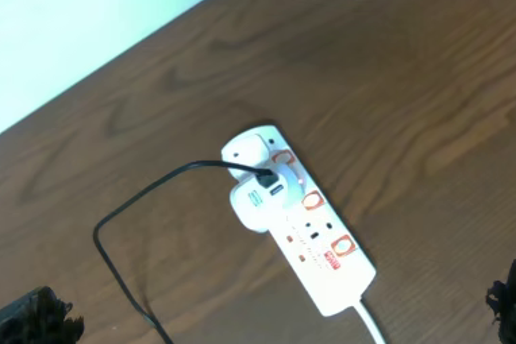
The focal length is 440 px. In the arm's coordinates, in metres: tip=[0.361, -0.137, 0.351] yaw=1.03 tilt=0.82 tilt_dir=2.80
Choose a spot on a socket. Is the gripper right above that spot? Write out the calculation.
Socket: at (301, 232)
Going straight down, the gripper lands at: (346, 321)
Error right in the image ≈ -0.037 m
Error up in the image ≈ 0.083 m
Image right, in the arm's axes = (cos(yaw), sin(yaw)) = (cos(1.03), sin(1.03)) = (0.515, 0.857)
Image up, in the arm's axes = (-sin(yaw), cos(yaw)) = (-0.857, 0.515)
Move = error right × image right + error up × image up = -0.037 × (0.515, 0.857) + 0.083 × (-0.857, 0.515) = (-0.090, 0.011) m
New position = tip + move = (0.361, -0.137) + (-0.090, 0.011) = (0.271, -0.126) m
Distance to move = √((-0.090)² + 0.011²) = 0.091 m
Lined up (within 0.02 m)? 0.091 ≥ 0.02, so no
